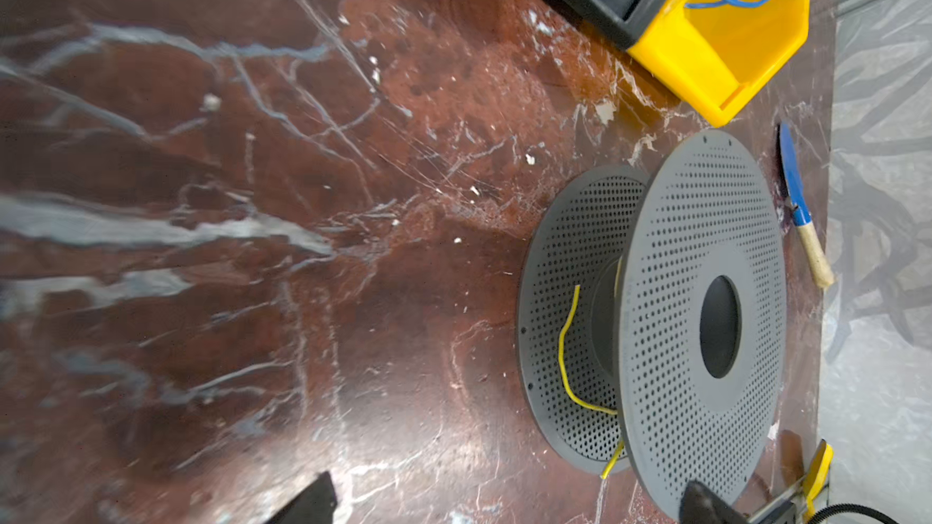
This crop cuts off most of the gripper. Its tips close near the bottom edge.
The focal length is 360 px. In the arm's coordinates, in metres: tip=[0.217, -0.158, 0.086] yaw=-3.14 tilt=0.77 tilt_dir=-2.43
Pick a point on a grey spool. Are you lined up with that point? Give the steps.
Grey spool: at (699, 392)
Where the gripper would land, going straight down: (395, 424)
Error right in the picture ≈ 0.136 m
Error up in the picture ≈ 0.006 m
Picture right, in the arm's axes = (cos(yaw), sin(yaw)) = (cos(-3.14), sin(-3.14)) = (-1.000, -0.002)
Picture up, in the arm's axes = (-sin(yaw), cos(yaw)) = (0.002, -1.000)
Move = error right · picture right + error up · picture up = 0.136 · (-1.000, -0.002) + 0.006 · (0.002, -1.000) = (-0.136, -0.006) m
Goal = tip + move = (0.217, -0.158) + (-0.136, -0.006) = (0.081, -0.164) m
Length of the move = √((-0.136)² + (-0.006)²) = 0.136 m
Lined up (within 0.02 m)? 0.136 ≥ 0.02, so no
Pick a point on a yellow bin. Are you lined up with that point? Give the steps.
Yellow bin: at (692, 60)
Where the gripper would land, going straight down: (395, 424)
Error right in the picture ≈ 0.171 m
Error up in the picture ≈ 0.191 m
Picture right, in the arm's axes = (cos(yaw), sin(yaw)) = (cos(-3.14), sin(-3.14)) = (-1.000, -0.002)
Picture up, in the arm's axes = (-sin(yaw), cos(yaw)) = (0.002, -1.000)
Move = error right · picture right + error up · picture up = 0.171 · (-1.000, -0.002) + 0.191 · (0.002, -1.000) = (-0.171, -0.191) m
Goal = tip + move = (0.217, -0.158) + (-0.171, -0.191) = (0.046, -0.349) m
Length of the move = √((-0.171)² + (-0.191)²) = 0.256 m
Lined up (within 0.02 m)? 0.256 ≥ 0.02, so no
